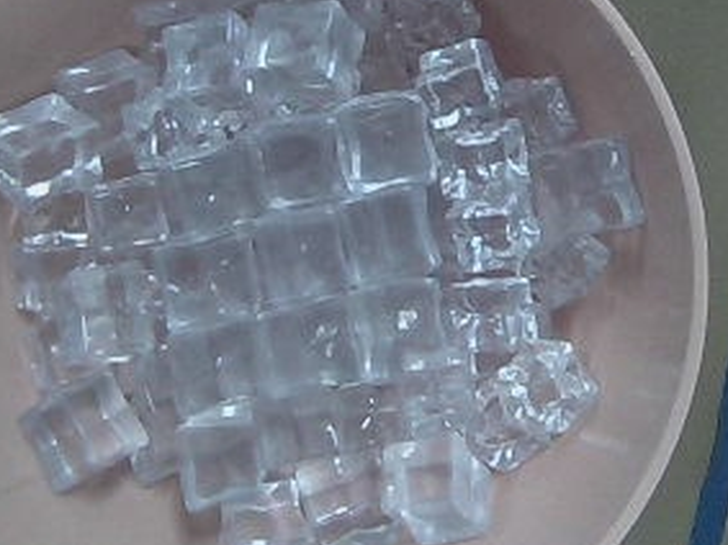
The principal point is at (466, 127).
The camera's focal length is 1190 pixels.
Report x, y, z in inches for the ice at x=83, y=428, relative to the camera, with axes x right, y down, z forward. -4.1, 3.2, 12.7
